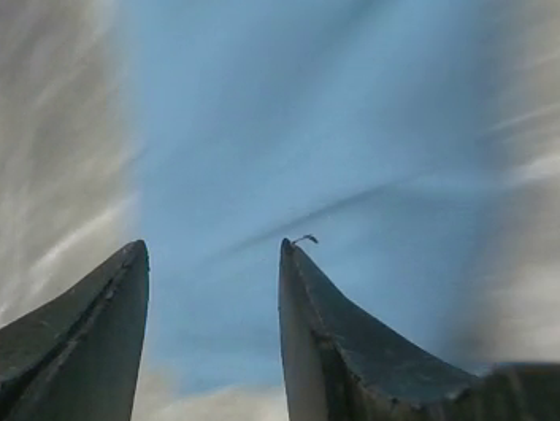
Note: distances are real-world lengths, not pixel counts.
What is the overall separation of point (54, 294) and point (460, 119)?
0.246 metres

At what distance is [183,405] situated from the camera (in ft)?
1.069

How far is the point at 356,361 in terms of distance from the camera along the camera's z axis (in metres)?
0.081

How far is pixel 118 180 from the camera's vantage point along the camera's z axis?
11.92 inches

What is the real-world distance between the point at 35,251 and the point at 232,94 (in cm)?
16.6

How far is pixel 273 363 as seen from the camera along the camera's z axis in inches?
11.39

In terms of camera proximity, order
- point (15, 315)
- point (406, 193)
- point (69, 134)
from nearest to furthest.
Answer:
1. point (406, 193)
2. point (69, 134)
3. point (15, 315)

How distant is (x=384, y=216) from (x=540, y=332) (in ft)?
0.221

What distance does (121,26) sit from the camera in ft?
0.903

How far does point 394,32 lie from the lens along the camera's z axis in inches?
8.71

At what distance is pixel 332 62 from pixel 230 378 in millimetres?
160

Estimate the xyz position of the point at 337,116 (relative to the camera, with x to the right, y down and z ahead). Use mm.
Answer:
(22, -36, 240)

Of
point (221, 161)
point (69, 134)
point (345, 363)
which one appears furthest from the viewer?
point (69, 134)

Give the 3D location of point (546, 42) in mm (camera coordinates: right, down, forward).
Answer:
(84, -53, 201)

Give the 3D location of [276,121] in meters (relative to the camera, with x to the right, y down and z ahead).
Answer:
(-0.002, -0.036, 0.253)

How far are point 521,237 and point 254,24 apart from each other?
0.416 feet

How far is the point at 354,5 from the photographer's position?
225 mm

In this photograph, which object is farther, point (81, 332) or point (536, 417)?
point (81, 332)

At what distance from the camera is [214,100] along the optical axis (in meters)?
0.264

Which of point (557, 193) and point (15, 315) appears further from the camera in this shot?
point (15, 315)

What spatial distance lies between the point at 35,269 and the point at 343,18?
0.759ft

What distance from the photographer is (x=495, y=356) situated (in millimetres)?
239

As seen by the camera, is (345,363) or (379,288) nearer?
(345,363)
